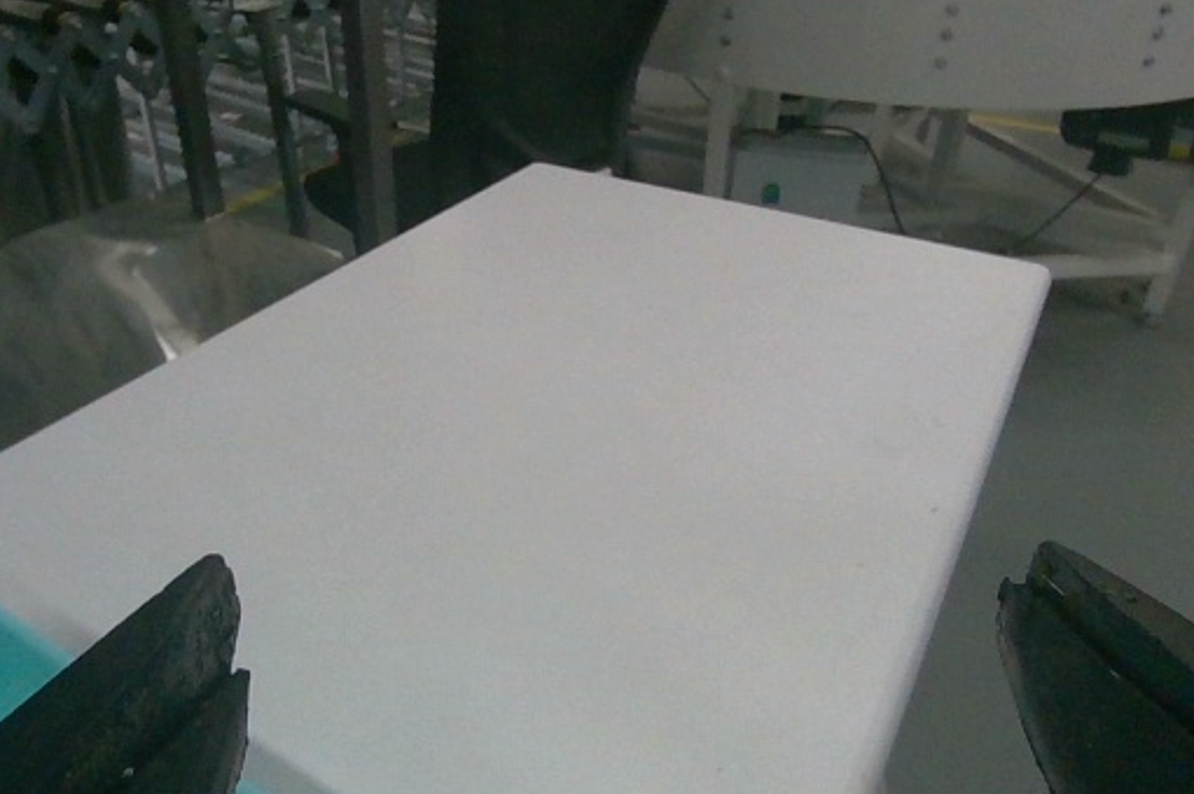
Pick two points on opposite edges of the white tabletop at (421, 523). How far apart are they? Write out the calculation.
Real size: about 50.4 cm
Endpoints: (23, 443), (932, 626)
Size in pixels = sqrt((932 - 23)^2 + (626 - 443)^2) = 927 px
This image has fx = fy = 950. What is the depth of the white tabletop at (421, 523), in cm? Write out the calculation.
Distance = focal length * real size / size in pixels = 950 * 50.4 / 927 = 51.7 cm
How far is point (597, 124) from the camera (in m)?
1.53
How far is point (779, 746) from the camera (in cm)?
38.1
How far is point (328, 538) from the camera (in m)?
0.48
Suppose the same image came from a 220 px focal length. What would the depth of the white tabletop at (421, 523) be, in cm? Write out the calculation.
Distance = focal length * real size / size in pixels = 220 * 50.4 / 927 = 12.0 cm
